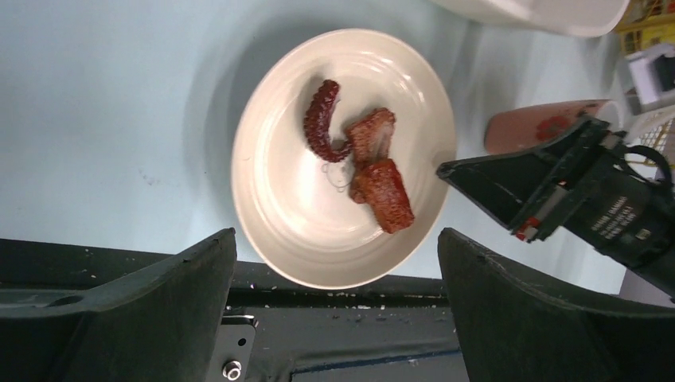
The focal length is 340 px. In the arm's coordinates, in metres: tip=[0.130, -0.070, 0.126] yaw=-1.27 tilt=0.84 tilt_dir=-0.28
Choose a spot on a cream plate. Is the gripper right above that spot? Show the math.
Cream plate: pixel (315, 234)
Spot straight below the gripper: (256, 192)
Error right in the picture: about 0.049 m
Error up in the picture: about -0.042 m
Picture right, in the arm's axes = (cos(yaw), sin(yaw)) = (cos(-1.27), sin(-1.27)) = (0.296, -0.955)
Picture up, in the arm's axes = (-sin(yaw), cos(yaw)) = (0.955, 0.296)
Move = error right * picture right + error up * picture up = 0.049 * (0.296, -0.955) + (-0.042) * (0.955, 0.296) = (-0.026, -0.059) m
New position = tip + move = (0.130, -0.070) + (-0.026, -0.059) = (0.104, -0.129) m
Length of the move = sqrt((-0.026)^2 + (-0.059)^2) = 0.064 m
Lined up (within 0.02 m)? 0.064 >= 0.02, so no
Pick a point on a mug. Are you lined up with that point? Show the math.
Mug: pixel (526, 126)
Spot straight below the gripper: (256, 192)
Error right in the picture: about 0.254 m
Error up in the picture: about 0.042 m
Picture right, in the arm's axes = (cos(yaw), sin(yaw)) = (cos(-1.27), sin(-1.27)) = (0.296, -0.955)
Picture up, in the arm's axes = (-sin(yaw), cos(yaw)) = (0.955, 0.296)
Move = error right * picture right + error up * picture up = 0.254 * (0.296, -0.955) + 0.042 * (0.955, 0.296) = (0.115, -0.230) m
New position = tip + move = (0.130, -0.070) + (0.115, -0.230) = (0.245, -0.300) m
Length of the move = sqrt(0.115^2 + (-0.230)^2) = 0.257 m
Lined up (within 0.02 m)? 0.257 >= 0.02, so no
